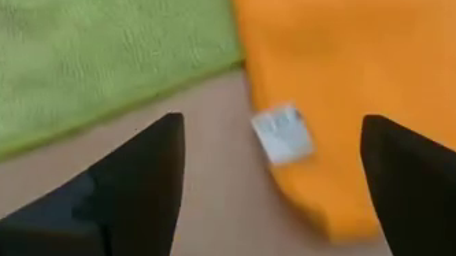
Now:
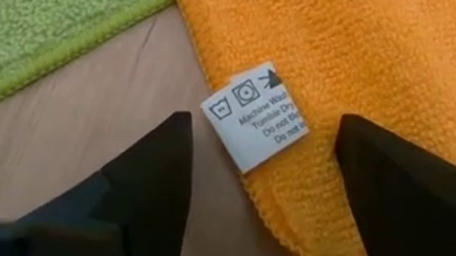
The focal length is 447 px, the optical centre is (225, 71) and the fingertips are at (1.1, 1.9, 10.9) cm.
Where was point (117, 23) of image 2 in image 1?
[209, 72]
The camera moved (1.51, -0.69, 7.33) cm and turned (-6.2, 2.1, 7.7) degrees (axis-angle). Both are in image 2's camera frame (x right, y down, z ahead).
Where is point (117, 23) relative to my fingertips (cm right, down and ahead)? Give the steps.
In image 1: (209, 72)
Lens distortion: small
With the camera's turn undone = (209, 72) rotated by (6.2, -2.1, -7.7) degrees = (189, 27)
Shift in x = 189 - 117 = 72 px
Pixels from centre = 189 - 225 = -36 px
Depth = (focal length * move right - pixels from centre * move ahead) / shift = (447 * 1.51 - (-36) * 7.33) / 72 = (674.97 - (-263.88)) / 72 = 938.85 / 72 = 13.0 cm
Right of the camera = (x - centre x) * depth / focal length = (117 - 225) * 13.0 / 447 = -3.1 cm
Down from the camera = (y - centre y) * depth / focal length = (23 - 71) * 13.0 / 447 = -1.4 cm
Offset = (right, down, depth) - fingertips = (-3.1, -1.4, 13.0) - (1.1, 1.9, 10.9) = (-4.2, -3.3, 2.1) cm
Would closing now pinch that exact spot? no
